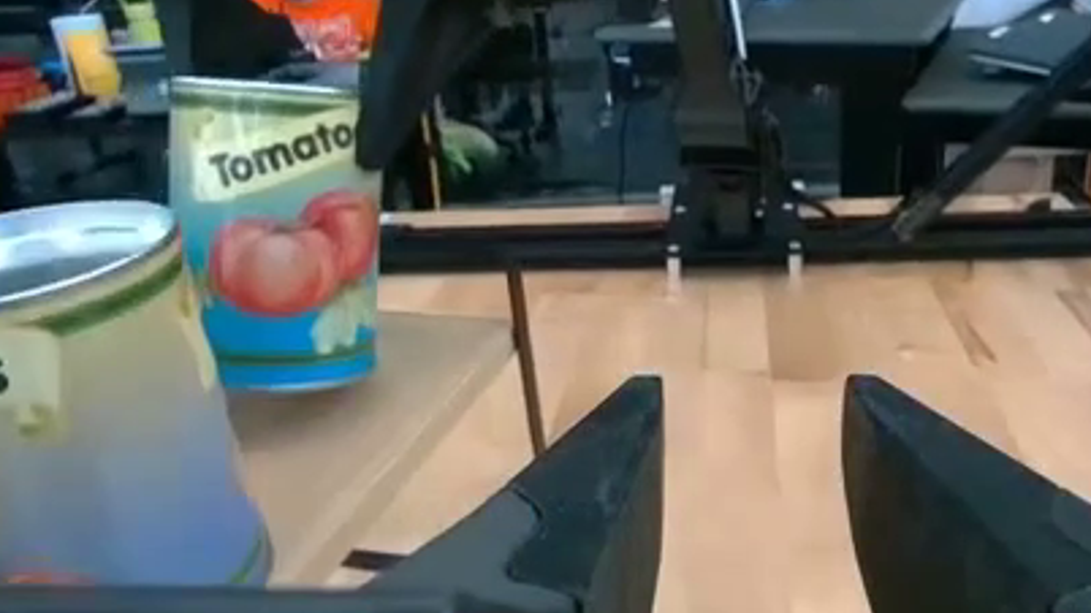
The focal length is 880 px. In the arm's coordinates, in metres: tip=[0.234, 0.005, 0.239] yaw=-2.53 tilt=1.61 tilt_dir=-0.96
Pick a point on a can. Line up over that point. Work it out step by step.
Can: at (4, 332)
Where the gripper would land: below the image
Offset right in the image ≈ -0.138 m
Offset up in the image ≈ 0.056 m
Image right, in the arm's axes = (cos(yaw), sin(yaw)) = (cos(-2.53), sin(-2.53)) = (-0.819, -0.574)
Image up, in the arm's axes = (-sin(yaw), cos(yaw)) = (0.574, -0.819)
Move = offset right × image right + offset up × image up = -0.138 × (-0.819, -0.574) + 0.056 × (0.574, -0.819) = (0.145, 0.033) m
Target = tip + move = (0.234, 0.005) + (0.145, 0.033) = (0.379, 0.038) m
Distance to move = √(0.145² + 0.033²) = 0.149 m
Already lined up (within 0.02 m)? 0.149 ≥ 0.02, so no
